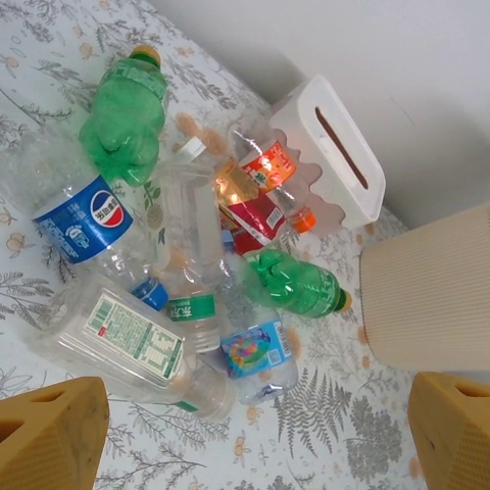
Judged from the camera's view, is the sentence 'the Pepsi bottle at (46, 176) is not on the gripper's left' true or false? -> false
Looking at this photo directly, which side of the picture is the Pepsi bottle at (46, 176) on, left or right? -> left
